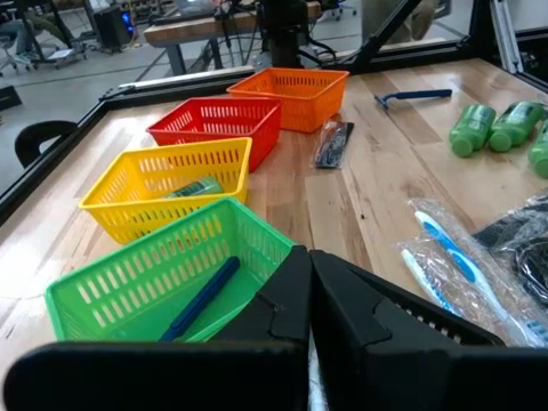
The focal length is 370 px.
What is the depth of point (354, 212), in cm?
39.3
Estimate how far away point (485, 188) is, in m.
0.39
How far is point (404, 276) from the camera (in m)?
0.31
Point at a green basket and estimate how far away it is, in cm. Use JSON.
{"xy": [118, 301], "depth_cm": 31.3}
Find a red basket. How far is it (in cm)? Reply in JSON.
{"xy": [207, 119], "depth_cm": 62.8}
